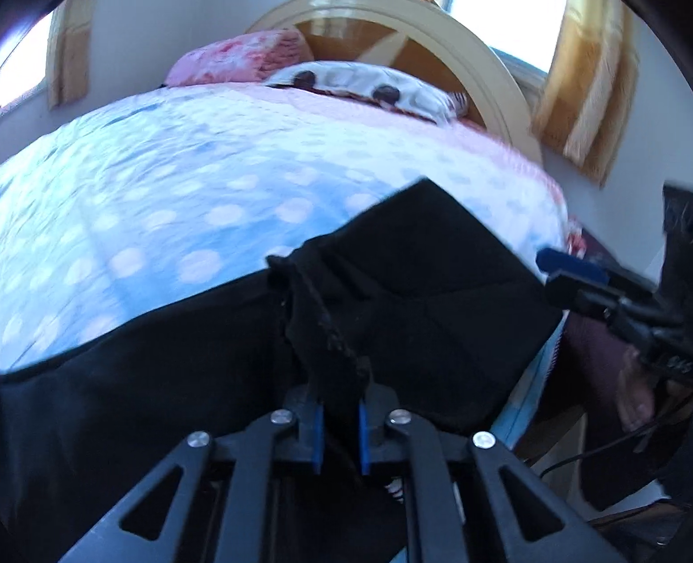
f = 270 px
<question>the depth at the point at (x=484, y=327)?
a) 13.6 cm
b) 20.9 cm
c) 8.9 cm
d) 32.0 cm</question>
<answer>a) 13.6 cm</answer>
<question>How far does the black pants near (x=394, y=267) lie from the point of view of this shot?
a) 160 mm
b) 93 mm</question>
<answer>a) 160 mm</answer>
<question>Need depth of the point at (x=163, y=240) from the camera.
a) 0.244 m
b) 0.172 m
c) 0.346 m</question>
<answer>b) 0.172 m</answer>
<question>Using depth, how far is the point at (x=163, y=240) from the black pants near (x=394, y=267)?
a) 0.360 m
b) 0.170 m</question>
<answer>b) 0.170 m</answer>
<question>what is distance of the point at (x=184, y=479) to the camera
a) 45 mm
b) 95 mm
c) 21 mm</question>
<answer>a) 45 mm</answer>
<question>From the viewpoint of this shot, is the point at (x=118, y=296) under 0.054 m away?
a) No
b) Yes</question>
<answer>a) No</answer>
